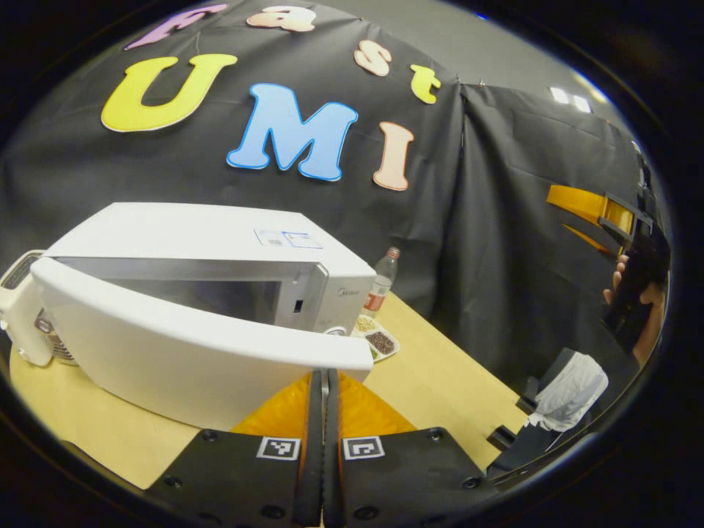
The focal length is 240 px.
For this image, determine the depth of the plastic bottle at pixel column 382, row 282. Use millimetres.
Roughly 598 millimetres from the viewpoint.

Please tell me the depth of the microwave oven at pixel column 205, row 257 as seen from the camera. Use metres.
That's 0.209 metres.

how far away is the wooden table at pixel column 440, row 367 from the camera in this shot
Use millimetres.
About 541 millimetres from the camera.

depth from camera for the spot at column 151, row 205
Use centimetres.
The depth is 30.3 centimetres.

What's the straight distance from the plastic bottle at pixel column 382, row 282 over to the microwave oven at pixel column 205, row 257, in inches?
Straight line: 17.9 inches.

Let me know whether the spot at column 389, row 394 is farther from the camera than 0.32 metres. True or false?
True

